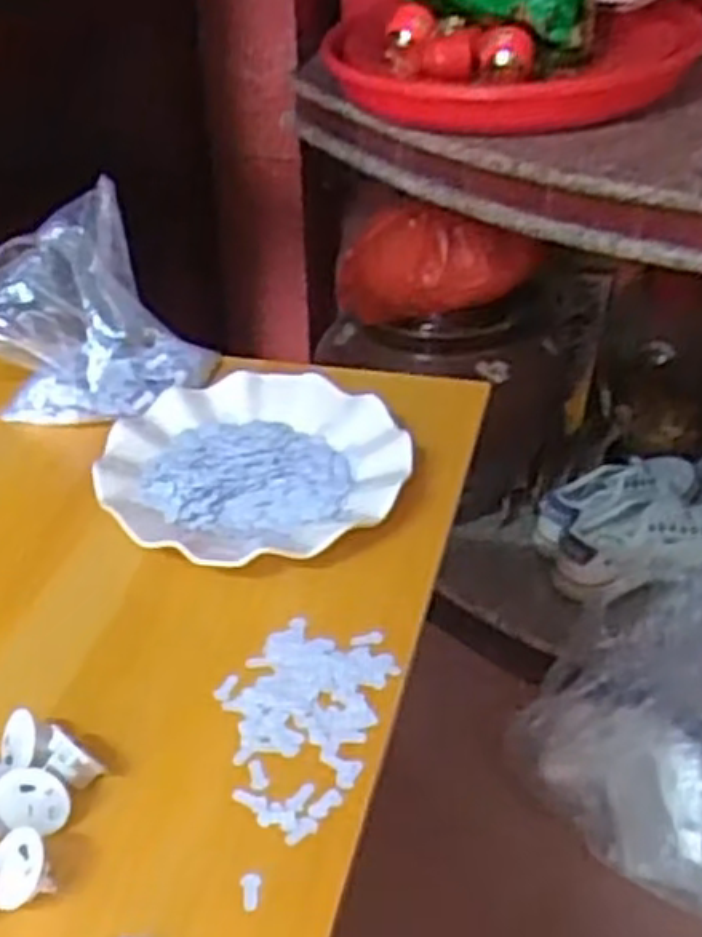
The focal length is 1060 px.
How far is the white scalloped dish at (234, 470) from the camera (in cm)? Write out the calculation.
Edges: (93, 487), (415, 447)
Physical span ≈ 19.8 cm
Span in pixels = √((415 - 93)² + (487 - 447)²) = 324 px
Depth = focal length · physical span / span in pixels = 1060 · 19.8 / 324 = 64.8 cm
